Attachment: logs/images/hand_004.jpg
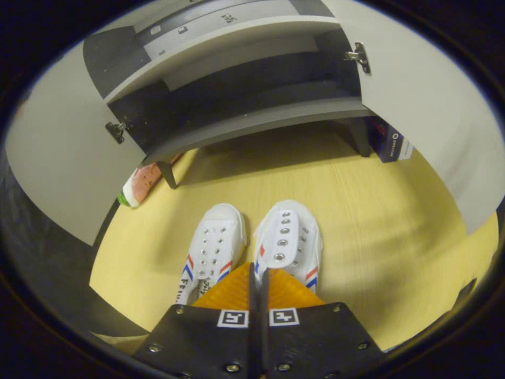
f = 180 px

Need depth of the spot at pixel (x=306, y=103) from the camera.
0.267 m

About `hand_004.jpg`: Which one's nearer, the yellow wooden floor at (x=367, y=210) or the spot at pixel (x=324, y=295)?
The spot at pixel (x=324, y=295)

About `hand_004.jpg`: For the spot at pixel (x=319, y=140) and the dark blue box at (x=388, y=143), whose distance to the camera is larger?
The spot at pixel (x=319, y=140)

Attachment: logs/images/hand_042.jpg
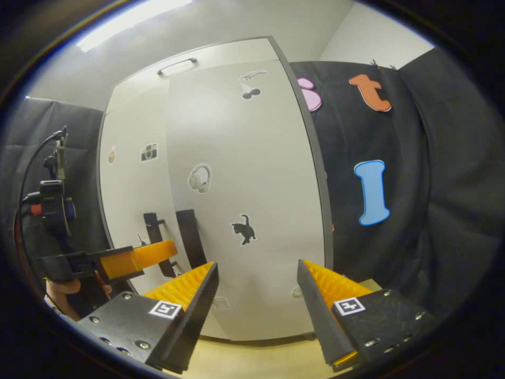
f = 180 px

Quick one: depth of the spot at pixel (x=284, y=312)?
0.261 m

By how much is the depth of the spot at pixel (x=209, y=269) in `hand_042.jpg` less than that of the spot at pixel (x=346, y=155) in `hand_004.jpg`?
0.182 m

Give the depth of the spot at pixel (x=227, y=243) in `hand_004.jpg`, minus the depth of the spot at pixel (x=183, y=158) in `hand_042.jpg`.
-0.068 m

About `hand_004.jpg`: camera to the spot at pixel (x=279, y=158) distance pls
0.366 m

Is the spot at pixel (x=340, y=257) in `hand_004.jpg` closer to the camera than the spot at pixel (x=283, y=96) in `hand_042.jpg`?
Yep

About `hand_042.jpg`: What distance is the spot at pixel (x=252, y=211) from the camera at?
0.269 m

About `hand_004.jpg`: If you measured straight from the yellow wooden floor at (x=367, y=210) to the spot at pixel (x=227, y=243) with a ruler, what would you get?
0.212 m

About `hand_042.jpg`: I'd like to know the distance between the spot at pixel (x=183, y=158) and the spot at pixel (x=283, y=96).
0.220 m

